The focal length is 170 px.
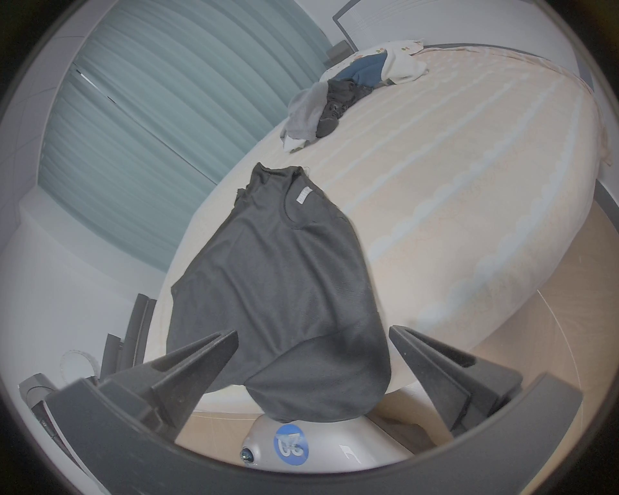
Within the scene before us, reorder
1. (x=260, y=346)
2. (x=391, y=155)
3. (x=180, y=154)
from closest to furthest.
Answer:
(x=260, y=346) → (x=391, y=155) → (x=180, y=154)

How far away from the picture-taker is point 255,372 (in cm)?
15.6

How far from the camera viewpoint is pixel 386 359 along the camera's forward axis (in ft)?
0.349

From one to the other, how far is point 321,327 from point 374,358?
0.173 ft

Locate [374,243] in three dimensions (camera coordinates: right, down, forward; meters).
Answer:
(0.066, -0.005, 0.162)

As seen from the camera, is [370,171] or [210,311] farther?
[210,311]

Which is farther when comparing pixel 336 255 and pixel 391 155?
pixel 391 155

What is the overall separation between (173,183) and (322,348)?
2.006m

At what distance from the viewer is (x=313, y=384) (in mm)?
123

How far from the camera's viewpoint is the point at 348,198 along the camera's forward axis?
0.715 ft

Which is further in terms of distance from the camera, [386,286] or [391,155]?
[391,155]

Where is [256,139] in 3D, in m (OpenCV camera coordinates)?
(-0.487, -0.997, 1.341)

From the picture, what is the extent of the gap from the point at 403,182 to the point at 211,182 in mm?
1813

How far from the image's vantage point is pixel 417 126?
0.665 feet

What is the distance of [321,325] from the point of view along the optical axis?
0.476ft

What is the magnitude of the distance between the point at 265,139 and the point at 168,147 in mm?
1032

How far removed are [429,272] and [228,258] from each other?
0.353 m

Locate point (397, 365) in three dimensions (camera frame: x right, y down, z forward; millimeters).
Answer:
(68, 91, 103)

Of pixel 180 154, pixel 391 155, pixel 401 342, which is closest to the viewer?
pixel 401 342

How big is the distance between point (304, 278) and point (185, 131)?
1777 millimetres

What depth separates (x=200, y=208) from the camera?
126.0 centimetres

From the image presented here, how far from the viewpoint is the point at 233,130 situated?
1.226 metres

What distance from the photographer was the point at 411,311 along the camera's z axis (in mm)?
113
